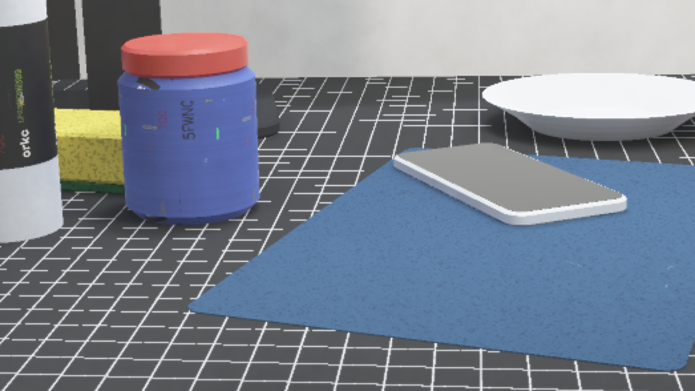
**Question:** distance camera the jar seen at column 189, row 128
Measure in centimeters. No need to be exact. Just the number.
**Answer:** 71

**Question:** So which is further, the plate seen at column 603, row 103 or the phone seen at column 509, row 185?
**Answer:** plate

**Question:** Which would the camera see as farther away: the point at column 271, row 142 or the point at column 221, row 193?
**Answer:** point at column 271, row 142

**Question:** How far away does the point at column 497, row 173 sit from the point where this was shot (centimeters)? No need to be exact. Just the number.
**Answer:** 79

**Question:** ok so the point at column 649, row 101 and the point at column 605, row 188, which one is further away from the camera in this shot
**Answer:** point at column 649, row 101

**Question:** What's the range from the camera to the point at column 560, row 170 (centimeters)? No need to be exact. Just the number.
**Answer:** 79

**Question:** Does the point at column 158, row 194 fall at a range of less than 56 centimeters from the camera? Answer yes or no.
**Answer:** no

